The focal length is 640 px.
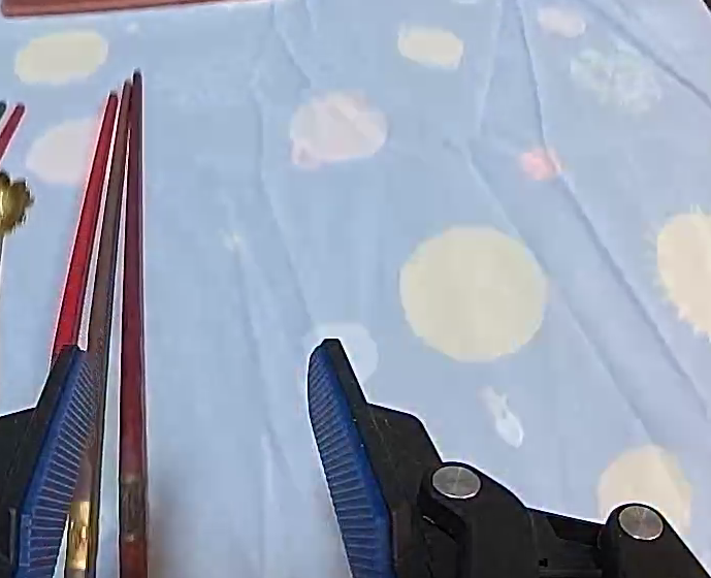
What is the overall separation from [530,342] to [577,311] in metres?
0.02

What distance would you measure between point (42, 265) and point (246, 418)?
0.321 ft

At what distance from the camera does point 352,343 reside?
0.668ft

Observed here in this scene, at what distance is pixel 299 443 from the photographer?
182mm

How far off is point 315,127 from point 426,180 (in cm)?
5.4

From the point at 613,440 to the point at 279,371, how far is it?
4.26 inches

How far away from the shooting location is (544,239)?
9.14 inches

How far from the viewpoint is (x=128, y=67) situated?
288 mm

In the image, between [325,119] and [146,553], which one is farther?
[325,119]

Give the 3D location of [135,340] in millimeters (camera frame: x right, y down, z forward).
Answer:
(-70, 17, 198)

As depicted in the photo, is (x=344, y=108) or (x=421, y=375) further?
(x=344, y=108)

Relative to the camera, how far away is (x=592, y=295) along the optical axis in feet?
0.71

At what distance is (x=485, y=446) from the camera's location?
0.606ft

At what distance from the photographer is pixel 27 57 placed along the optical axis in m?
0.29

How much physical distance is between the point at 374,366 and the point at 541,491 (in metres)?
0.07

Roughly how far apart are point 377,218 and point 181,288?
75 mm

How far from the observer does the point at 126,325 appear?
0.659ft

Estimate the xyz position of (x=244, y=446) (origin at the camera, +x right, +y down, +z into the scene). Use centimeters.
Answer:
(-3.1, 4.6, 18.0)

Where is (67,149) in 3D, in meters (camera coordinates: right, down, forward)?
(-0.123, -0.059, 0.251)

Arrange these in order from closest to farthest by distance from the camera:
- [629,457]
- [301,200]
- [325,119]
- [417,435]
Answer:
[417,435] → [629,457] → [301,200] → [325,119]

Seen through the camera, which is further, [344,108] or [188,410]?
[344,108]

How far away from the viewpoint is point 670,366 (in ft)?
0.66

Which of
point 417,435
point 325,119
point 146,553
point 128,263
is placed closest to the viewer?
point 417,435
